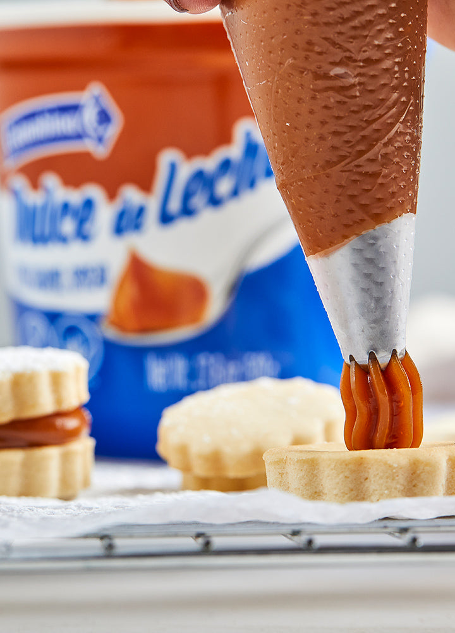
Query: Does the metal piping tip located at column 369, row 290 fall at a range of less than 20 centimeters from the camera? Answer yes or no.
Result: No.
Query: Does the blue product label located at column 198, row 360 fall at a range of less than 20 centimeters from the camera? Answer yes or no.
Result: No.
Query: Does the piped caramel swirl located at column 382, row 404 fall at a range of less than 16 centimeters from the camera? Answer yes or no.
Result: No.
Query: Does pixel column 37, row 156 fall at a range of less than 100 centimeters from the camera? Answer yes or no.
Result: Yes.
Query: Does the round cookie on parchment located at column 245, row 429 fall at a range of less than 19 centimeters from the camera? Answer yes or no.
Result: No.
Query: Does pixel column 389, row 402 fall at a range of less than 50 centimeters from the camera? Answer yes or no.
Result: Yes.
